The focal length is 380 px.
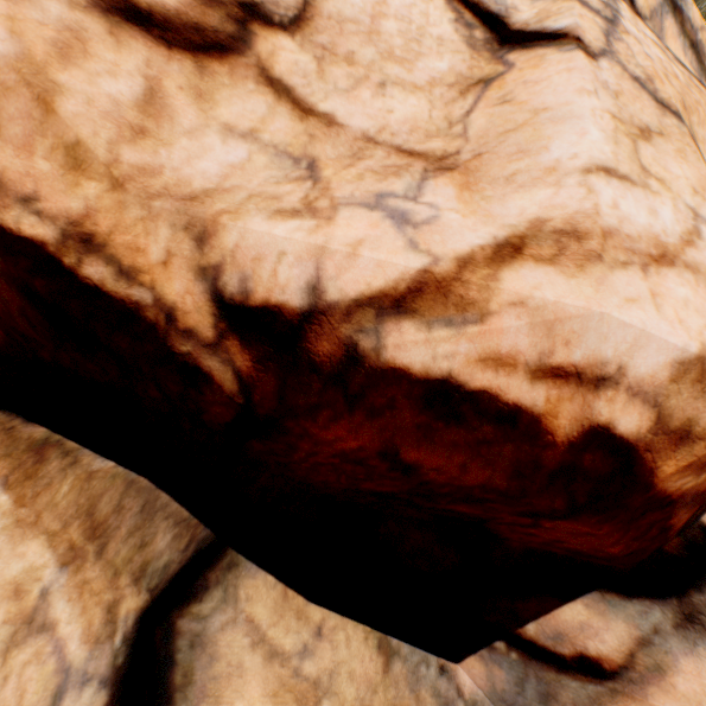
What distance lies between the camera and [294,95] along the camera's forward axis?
11.8 feet

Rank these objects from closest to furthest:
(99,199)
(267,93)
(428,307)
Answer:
(428,307), (99,199), (267,93)

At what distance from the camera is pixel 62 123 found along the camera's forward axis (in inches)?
107

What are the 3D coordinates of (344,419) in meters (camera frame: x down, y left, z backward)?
(0.51, 0.06, -2.90)

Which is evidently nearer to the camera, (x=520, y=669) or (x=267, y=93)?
(x=267, y=93)

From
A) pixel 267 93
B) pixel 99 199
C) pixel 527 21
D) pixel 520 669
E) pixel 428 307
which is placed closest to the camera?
pixel 428 307

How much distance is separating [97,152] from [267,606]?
14.6 feet

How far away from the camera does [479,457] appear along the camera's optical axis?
2.82 meters

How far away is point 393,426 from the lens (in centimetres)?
286

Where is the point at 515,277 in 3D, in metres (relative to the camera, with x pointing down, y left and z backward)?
(-0.53, -1.13, -2.64)

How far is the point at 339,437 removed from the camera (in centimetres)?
296

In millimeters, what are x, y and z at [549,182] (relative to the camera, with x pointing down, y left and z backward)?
(-1451, -1672, -3242)

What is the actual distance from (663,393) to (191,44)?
183 inches

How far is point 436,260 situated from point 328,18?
3.17 m

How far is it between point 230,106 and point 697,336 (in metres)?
4.12

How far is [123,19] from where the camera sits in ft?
9.83

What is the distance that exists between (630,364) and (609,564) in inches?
84.4

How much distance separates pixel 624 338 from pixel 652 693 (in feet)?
10.2

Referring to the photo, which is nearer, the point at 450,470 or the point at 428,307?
the point at 428,307

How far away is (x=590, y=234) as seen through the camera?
285cm

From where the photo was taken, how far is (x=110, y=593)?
3285mm

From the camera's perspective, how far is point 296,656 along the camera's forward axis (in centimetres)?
365

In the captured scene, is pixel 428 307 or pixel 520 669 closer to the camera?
pixel 428 307
